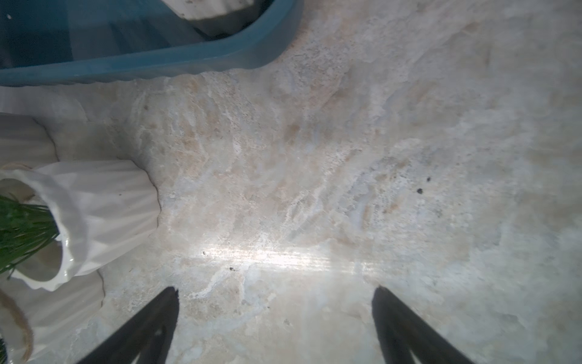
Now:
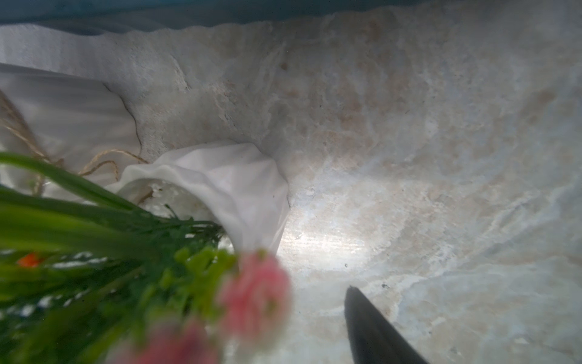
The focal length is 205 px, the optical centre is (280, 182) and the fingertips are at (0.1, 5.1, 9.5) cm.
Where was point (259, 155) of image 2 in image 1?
[129, 168]
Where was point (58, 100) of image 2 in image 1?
out of view
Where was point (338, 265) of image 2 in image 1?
[199, 253]
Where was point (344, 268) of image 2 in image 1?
[202, 255]
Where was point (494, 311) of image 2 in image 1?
[304, 285]
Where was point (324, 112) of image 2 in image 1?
[173, 138]
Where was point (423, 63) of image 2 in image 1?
[224, 106]
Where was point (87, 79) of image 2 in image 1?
[21, 116]
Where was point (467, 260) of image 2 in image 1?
[278, 244]
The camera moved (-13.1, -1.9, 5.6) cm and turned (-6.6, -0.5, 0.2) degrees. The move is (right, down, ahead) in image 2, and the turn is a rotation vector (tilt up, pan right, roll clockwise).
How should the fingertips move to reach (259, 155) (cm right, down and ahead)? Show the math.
In image 1: (129, 168)
Lens distortion: small
With the camera's turn undone = (129, 168) rotated by (6.6, 0.5, -0.2) degrees = (129, 145)
Disparity in x = 129 − 259 = -130 px
Pixels from centre = 129 − 280 = -151 px
Depth = (focal length × move right − pixels from centre × move ahead) ÷ disparity = (205 × (-13.1) − (-151) × 5.6) ÷ (-130) = (-2685.5 − (-845.6)) ÷ (-130) = -1839.9 ÷ (-130) = 14.2 cm
Right of the camera = (x − centre x) × depth ÷ focal length = (259 − 280) × 14.2 ÷ 205 = -1.5 cm
Down from the camera = (y − centre y) × depth ÷ focal length = (155 − 182) × 14.2 ÷ 205 = -1.9 cm
From the fingertips = (right, down, depth) − fingertips = (-1.5, -1.9, 14.2) − (0.1, 5.1, 9.5) = (-1.6, -7.0, 4.7) cm
Between the fingers? no
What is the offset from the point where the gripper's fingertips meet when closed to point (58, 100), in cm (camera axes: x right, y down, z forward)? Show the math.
In image 1: out of view, so can't triangulate
Estimated depth ≈ 12.7 cm
Right of the camera ≈ -13.8 cm
Down from the camera ≈ -4.8 cm
From the fingertips = (right, down, depth) − fingertips = (-13.8, -4.8, 12.7) − (0.1, 5.1, 9.5) = (-13.9, -9.9, 3.2) cm
Between the fingers? no
